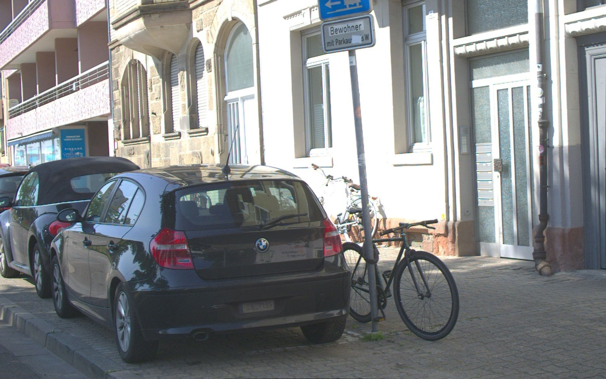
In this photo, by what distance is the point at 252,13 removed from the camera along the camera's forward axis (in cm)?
1913

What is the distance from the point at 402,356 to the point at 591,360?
1410mm

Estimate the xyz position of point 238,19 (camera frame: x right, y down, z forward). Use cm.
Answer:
(-114, -301, 1978)

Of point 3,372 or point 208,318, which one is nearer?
point 208,318

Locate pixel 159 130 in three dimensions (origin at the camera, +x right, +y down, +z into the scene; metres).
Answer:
(-3.40, -1.32, 25.94)

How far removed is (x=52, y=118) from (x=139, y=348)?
111ft

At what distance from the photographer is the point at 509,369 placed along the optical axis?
7.28 meters

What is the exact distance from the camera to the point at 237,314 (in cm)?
730

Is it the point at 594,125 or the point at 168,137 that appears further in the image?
the point at 168,137

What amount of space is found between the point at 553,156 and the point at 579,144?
313mm

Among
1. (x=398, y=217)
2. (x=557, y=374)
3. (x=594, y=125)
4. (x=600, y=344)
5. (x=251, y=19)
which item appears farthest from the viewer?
(x=251, y=19)

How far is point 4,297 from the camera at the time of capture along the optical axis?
489 inches

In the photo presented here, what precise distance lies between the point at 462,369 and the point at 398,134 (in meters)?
7.52

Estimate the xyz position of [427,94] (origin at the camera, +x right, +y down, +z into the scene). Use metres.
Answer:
(1.72, -1.23, 14.66)

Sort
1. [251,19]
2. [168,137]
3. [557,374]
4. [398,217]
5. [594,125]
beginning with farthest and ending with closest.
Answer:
[168,137] > [251,19] > [398,217] > [594,125] > [557,374]

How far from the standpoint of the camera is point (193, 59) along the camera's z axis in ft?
74.0

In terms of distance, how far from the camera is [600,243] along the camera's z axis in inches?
441

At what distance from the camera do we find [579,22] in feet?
36.3

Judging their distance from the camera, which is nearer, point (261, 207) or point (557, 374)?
point (557, 374)

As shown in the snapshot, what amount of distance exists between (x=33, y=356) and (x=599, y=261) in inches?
229

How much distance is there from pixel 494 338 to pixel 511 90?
500 centimetres

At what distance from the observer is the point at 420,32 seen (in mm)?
14501

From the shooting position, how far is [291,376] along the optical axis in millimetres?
7391
